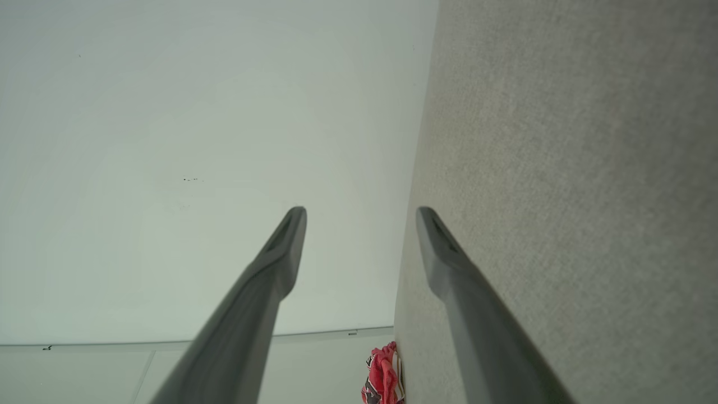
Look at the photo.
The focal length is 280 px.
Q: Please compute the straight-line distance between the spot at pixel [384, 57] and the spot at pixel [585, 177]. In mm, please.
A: About 502 mm
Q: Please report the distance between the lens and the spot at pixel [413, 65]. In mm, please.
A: About 549 mm
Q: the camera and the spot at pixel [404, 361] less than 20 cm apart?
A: No
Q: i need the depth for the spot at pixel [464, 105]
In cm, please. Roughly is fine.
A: About 22 cm
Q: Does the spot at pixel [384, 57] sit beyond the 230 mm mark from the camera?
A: Yes
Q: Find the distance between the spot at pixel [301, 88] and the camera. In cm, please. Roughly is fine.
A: About 56 cm
